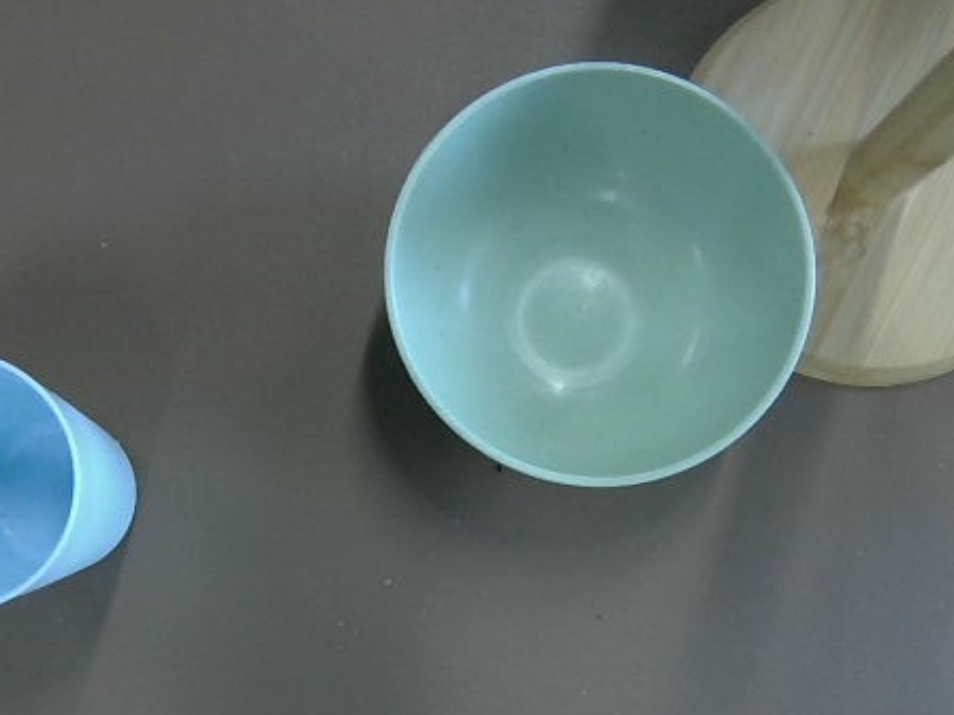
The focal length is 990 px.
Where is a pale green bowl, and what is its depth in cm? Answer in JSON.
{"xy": [598, 272], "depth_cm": 35.9}
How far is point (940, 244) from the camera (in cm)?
35.5
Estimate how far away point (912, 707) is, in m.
0.36
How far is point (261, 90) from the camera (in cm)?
37.2
